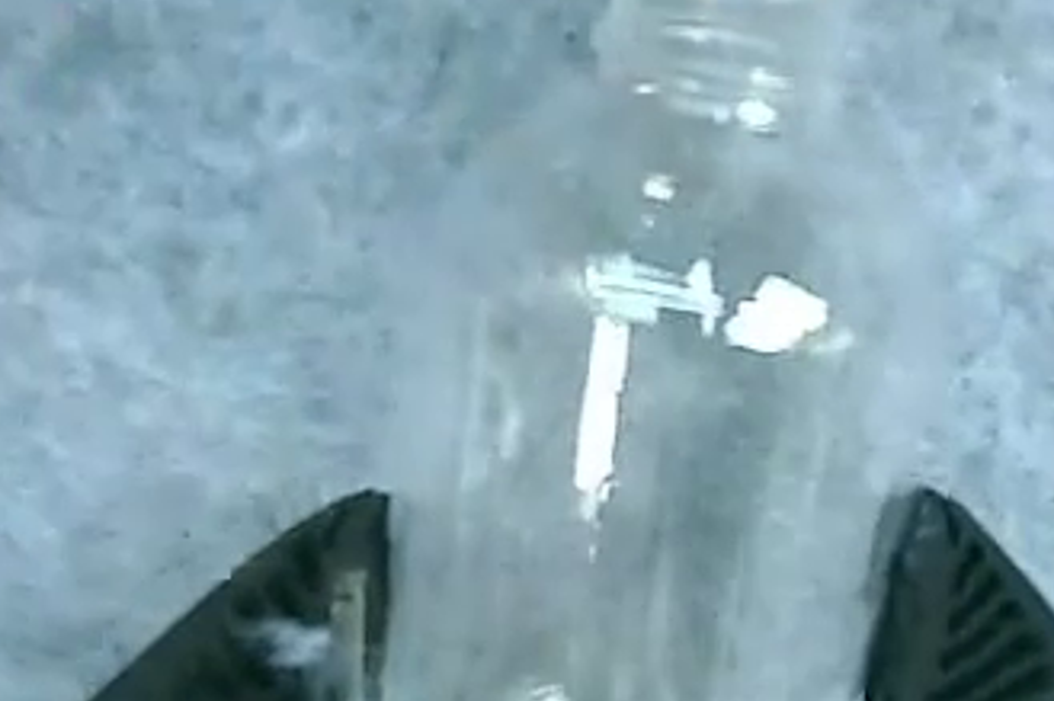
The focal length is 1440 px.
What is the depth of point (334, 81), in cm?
12.5
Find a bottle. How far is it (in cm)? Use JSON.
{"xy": [635, 513], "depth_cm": 13.2}
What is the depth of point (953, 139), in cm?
12.5
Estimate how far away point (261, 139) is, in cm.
12.7
